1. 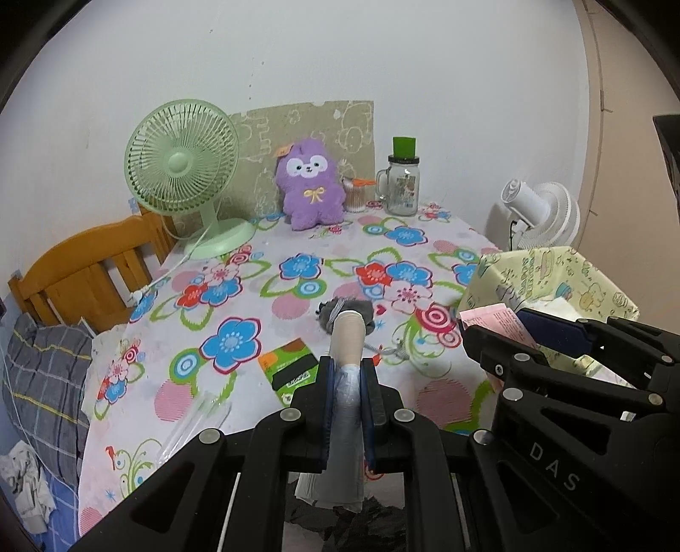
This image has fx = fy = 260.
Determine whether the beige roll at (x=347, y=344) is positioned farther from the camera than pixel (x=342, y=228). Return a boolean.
false
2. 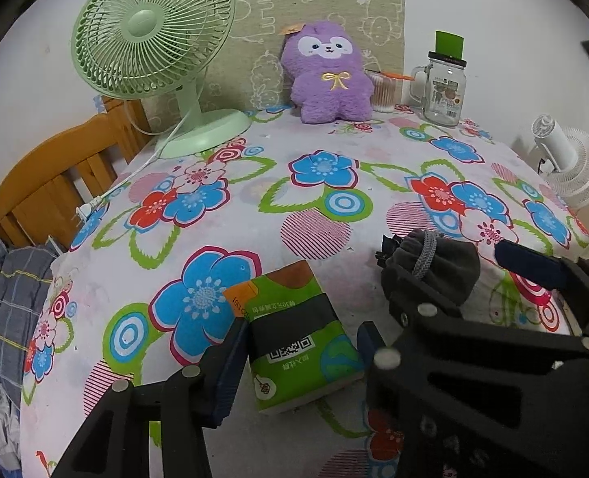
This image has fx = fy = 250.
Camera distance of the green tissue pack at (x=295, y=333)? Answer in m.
0.111
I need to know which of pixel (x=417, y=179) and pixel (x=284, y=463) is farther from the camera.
pixel (x=417, y=179)
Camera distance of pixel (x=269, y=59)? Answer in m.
0.397
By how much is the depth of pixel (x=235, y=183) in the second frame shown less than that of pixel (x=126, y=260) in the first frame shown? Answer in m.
0.301
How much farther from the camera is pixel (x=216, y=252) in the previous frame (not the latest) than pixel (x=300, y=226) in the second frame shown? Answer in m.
0.287
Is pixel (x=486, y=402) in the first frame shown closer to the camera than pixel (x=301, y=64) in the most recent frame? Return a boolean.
true
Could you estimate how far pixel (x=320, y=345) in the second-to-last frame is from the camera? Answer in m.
0.296
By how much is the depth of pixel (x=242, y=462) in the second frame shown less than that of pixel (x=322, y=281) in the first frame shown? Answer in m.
0.307
